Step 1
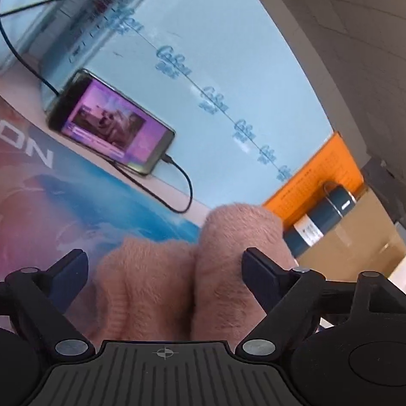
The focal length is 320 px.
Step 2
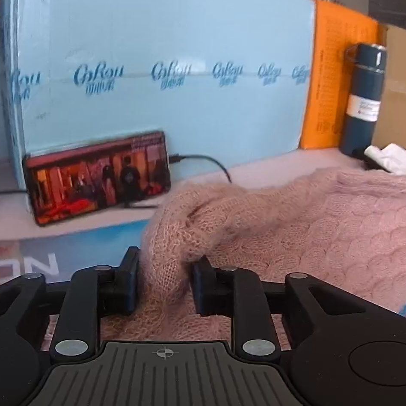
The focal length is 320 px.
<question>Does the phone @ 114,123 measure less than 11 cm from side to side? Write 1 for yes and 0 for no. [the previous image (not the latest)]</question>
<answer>1</answer>
